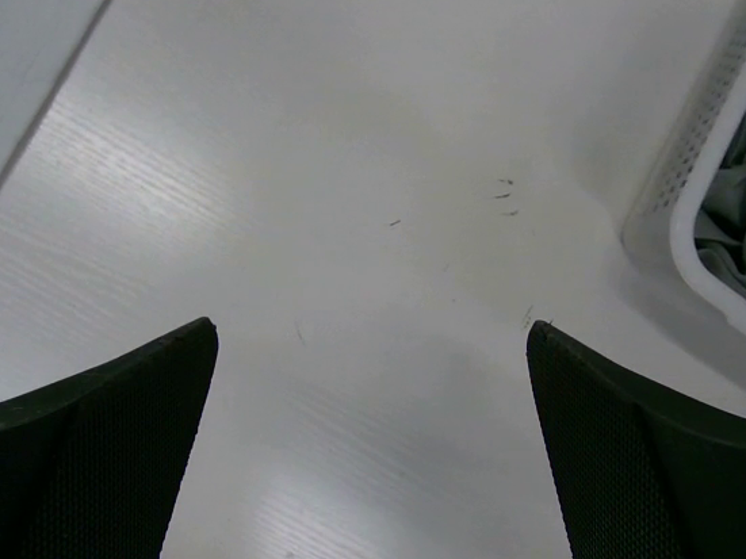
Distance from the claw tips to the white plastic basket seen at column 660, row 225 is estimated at 24.1 centimetres.
